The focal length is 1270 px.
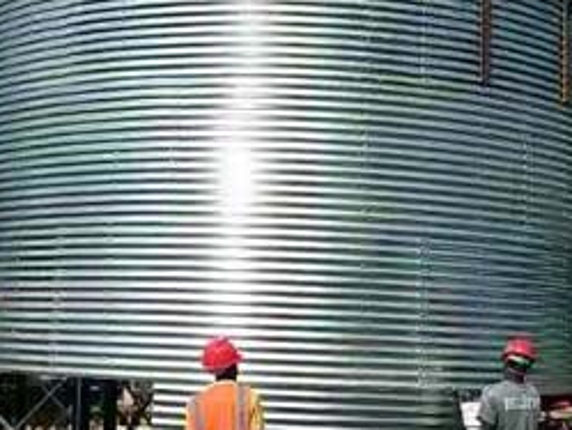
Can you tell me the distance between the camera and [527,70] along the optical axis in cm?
1143

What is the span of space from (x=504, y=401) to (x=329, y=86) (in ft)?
9.80

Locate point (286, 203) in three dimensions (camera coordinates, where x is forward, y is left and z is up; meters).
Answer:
(10.50, 0.00, 0.10)

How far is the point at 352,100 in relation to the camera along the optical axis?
10.7 metres

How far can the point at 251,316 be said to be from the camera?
10.3m

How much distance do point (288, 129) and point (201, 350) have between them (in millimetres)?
1963

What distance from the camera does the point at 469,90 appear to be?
1103cm

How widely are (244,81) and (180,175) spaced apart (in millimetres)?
963

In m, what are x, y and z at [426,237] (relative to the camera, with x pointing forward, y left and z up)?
(10.69, -1.18, -0.19)

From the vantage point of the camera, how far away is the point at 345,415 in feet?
33.8

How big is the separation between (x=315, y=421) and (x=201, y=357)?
106 cm

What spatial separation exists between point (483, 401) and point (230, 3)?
3911mm

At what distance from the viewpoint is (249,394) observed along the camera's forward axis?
8799 millimetres

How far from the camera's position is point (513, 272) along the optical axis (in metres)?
11.1

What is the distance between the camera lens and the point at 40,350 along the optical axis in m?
11.2

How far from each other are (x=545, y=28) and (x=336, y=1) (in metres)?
2.15

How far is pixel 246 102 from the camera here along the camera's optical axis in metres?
10.6

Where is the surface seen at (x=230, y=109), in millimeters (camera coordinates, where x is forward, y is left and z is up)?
(10635, 463, 890)
